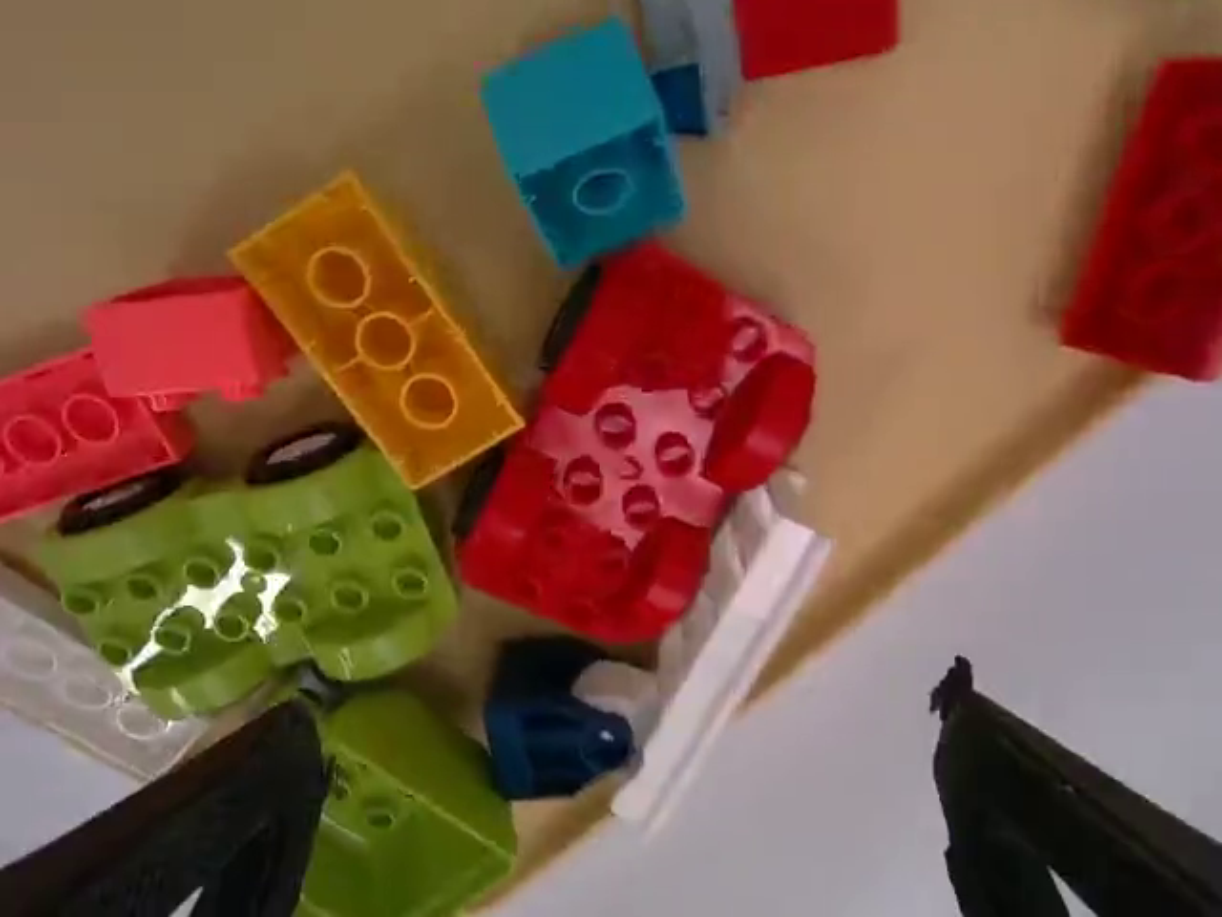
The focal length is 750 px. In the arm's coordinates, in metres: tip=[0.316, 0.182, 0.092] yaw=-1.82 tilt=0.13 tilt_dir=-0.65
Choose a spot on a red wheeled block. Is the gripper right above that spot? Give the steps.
Red wheeled block: pixel (621, 459)
Spot straight below the gripper: (610, 487)
Gap right in the picture ~ 0.002 m
Gap up in the picture ~ 0.008 m
Picture right, in the arm's axes = (cos(yaw), sin(yaw)) = (cos(-1.82), sin(-1.82)) = (-0.247, -0.969)
Picture up, in the arm's axes = (-sin(yaw), cos(yaw)) = (0.969, -0.247)
Move = gap right * picture right + gap up * picture up = 0.002 * (-0.247, -0.969) + 0.008 * (0.969, -0.247) = (0.007, -0.004) m
Goal = tip + move = (0.316, 0.182) + (0.007, -0.004) = (0.323, 0.178) m
Distance to move = sqrt(0.007**2 + (-0.004)**2) = 0.008 m
Lined up (within 0.02 m)? 0.008 < 0.02, so yes
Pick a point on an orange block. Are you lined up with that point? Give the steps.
Orange block: pixel (382, 335)
Spot straight below the gripper: (610, 487)
Gap right in the picture ~ -0.051 m
Gap up in the picture ~ 0.038 m
Picture right, in the arm's axes = (cos(yaw), sin(yaw)) = (cos(-1.82), sin(-1.82)) = (-0.247, -0.969)
Picture up, in the arm's axes = (-sin(yaw), cos(yaw)) = (0.969, -0.247)
Move = gap right * picture right + gap up * picture up = -0.051 * (-0.247, -0.969) + 0.038 * (0.969, -0.247) = (0.049, 0.040) m
Goal = tip + move = (0.316, 0.182) + (0.049, 0.040) = (0.365, 0.222) m
Distance to move = sqrt(0.049**2 + 0.040**2) = 0.063 m
Lined up (within 0.02 m)? 0.063 >= 0.02, so no
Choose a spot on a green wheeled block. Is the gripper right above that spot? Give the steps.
Green wheeled block: pixel (251, 575)
Spot straight below the gripper: (610, 487)
Gap right in the picture ~ -0.090 m
Gap up in the picture ~ -0.022 m
Picture right, in the arm's axes = (cos(yaw), sin(yaw)) = (cos(-1.82), sin(-1.82)) = (-0.247, -0.969)
Picture up, in the arm's axes = (-sin(yaw), cos(yaw)) = (0.969, -0.247)
Move = gap right * picture right + gap up * picture up = -0.090 * (-0.247, -0.969) + (-0.022) * (0.969, -0.247) = (0.001, 0.093) m
Goal = tip + move = (0.316, 0.182) + (0.001, 0.093) = (0.317, 0.275) m
Distance to move = sqrt(0.001**2 + 0.093**2) = 0.093 m
Lined up (within 0.02 m)? 0.093 >= 0.02, so no
